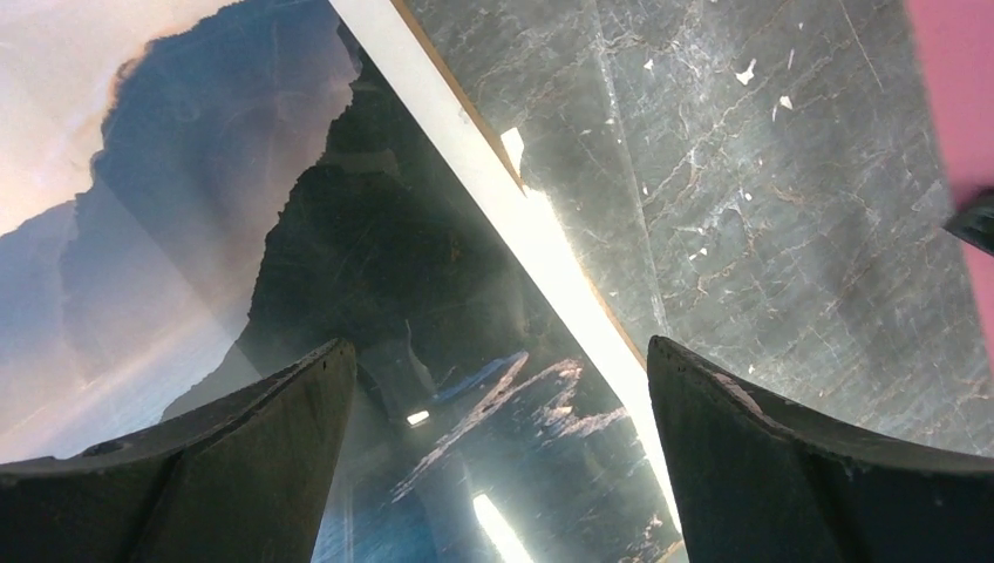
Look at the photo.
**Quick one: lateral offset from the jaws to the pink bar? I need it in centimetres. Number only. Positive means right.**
22.9

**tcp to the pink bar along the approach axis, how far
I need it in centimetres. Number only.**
14.4

